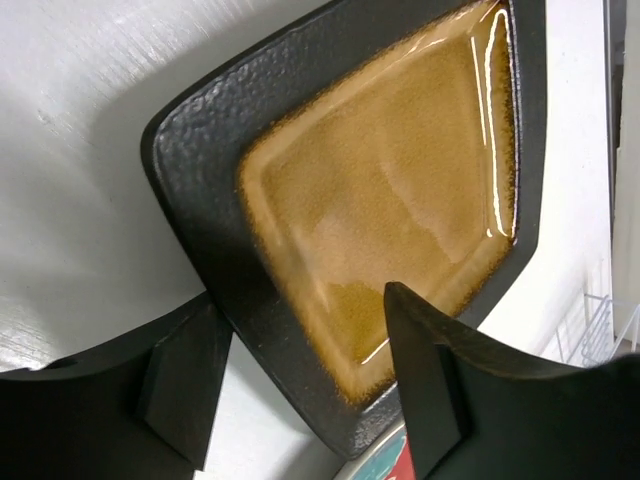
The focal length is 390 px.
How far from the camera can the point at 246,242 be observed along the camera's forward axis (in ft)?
0.410

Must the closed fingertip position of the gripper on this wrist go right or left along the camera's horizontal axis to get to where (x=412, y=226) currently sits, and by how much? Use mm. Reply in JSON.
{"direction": "right", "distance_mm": 50}

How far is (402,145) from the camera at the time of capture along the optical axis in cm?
17.1

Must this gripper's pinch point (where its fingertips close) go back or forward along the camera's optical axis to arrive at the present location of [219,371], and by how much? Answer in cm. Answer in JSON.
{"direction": "back", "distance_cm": 1.9}

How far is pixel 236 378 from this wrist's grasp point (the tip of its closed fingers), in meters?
0.053

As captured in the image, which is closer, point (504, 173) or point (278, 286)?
point (278, 286)

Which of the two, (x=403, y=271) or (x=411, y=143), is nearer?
(x=411, y=143)

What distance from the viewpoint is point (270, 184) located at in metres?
0.134

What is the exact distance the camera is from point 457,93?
18.2cm

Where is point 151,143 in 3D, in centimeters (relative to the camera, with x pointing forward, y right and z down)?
(9.6, -4.2, -2.5)

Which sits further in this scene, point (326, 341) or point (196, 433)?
point (326, 341)

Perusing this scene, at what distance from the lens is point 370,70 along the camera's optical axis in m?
0.139

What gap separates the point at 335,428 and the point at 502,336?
0.692 ft

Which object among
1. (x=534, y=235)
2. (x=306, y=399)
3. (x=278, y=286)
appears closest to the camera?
(x=278, y=286)

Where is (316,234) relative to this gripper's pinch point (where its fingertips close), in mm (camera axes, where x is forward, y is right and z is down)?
(7, 3, -21)

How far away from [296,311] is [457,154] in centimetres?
11.6

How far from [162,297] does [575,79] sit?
0.983ft

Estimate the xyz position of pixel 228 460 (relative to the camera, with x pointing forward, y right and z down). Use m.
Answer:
(0.177, -0.043, 0.098)

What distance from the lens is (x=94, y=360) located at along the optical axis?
0.075 meters

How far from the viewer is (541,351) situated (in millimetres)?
425

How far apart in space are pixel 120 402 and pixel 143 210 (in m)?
0.066

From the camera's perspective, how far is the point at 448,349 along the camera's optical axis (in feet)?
0.263

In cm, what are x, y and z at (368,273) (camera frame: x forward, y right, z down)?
(18.5, 2.1, 1.3)

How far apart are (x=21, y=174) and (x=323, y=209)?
9.5cm

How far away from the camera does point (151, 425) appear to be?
8.0 cm

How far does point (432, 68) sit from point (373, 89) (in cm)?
3.6

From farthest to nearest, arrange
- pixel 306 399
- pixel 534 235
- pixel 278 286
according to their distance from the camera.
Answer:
1. pixel 534 235
2. pixel 306 399
3. pixel 278 286
